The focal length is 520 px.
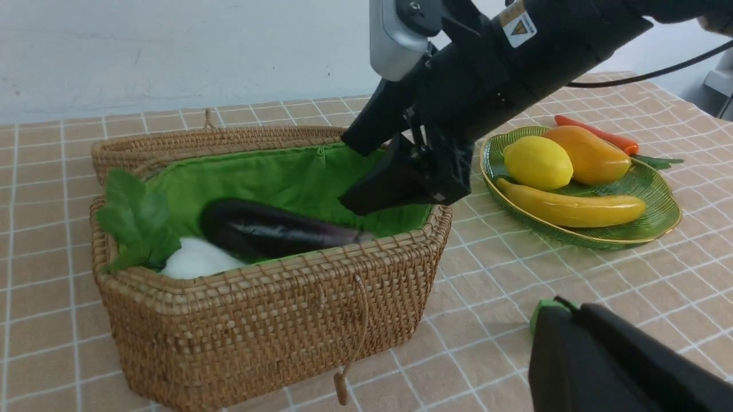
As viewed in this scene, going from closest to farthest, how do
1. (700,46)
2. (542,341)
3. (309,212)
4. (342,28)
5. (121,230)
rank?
1. (542,341)
2. (121,230)
3. (309,212)
4. (342,28)
5. (700,46)

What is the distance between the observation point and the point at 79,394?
0.389 meters

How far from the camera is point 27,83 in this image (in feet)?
2.064

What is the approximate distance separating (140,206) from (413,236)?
0.191 metres

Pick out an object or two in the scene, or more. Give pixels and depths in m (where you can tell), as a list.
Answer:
- wicker basket [257, 320]: 0.342 m
- white radish [197, 265]: 0.356 m
- tablecloth [515, 274]: 0.537 m
- purple eggplant [269, 232]: 0.416 m
- red pepper [622, 143]
- green plate [658, 208]: 0.621 m

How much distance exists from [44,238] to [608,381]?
21.68 inches

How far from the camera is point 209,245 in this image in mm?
390

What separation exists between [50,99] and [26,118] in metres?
0.040

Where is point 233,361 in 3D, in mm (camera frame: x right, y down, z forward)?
(-93, 101, 352)

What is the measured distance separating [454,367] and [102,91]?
0.557 m

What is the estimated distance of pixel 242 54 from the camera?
2.330ft

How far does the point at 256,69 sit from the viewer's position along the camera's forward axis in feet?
2.408

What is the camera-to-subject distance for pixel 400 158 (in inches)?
12.80

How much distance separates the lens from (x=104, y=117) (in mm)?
689

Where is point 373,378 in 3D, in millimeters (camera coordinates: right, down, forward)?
(2, 135, 421)

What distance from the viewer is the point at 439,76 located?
0.314 meters

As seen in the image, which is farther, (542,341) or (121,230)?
(121,230)

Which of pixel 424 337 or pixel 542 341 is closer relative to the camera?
pixel 542 341
